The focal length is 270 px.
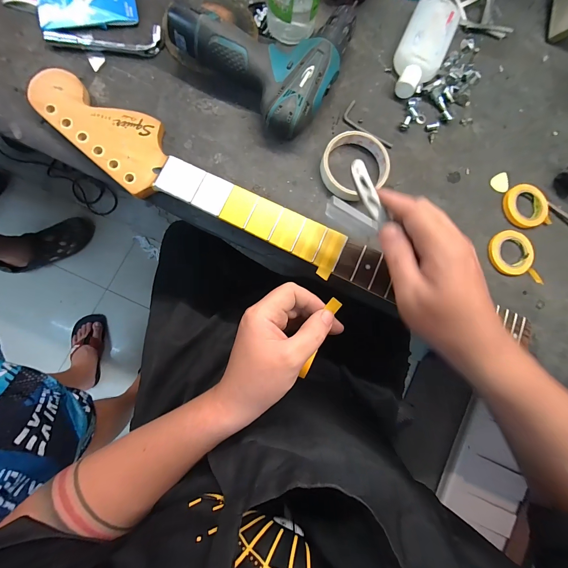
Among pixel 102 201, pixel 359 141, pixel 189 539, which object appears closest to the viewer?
pixel 189 539

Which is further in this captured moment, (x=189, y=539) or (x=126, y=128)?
(x=126, y=128)

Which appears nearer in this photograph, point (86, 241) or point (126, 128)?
point (126, 128)

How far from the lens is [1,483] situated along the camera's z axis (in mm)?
316

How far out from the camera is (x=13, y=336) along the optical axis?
124.0 cm

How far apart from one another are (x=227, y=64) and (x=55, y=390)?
54.6 cm

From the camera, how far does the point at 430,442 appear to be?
783 mm

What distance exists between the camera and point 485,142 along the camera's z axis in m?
0.38

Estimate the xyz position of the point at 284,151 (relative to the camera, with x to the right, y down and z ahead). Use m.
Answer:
(0.000, -0.171, 0.348)

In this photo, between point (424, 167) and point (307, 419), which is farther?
point (424, 167)

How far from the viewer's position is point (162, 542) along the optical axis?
0.688 ft

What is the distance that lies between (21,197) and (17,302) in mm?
480

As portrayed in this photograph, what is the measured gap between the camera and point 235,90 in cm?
35.4

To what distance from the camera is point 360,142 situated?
1.169 ft

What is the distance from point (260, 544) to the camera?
210 mm

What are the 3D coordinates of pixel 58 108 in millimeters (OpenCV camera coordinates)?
(-260, -202, 310)

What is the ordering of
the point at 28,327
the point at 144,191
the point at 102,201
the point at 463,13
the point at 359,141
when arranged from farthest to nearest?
the point at 28,327 → the point at 102,201 → the point at 463,13 → the point at 359,141 → the point at 144,191

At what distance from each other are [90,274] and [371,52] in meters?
1.13

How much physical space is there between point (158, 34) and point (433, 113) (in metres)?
0.38

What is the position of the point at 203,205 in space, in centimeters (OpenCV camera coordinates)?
(-9.0, -8.8, 30.2)

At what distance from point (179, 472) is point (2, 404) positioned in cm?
29.3

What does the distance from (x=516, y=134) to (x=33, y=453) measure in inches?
31.83

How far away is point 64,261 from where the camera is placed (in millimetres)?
1023
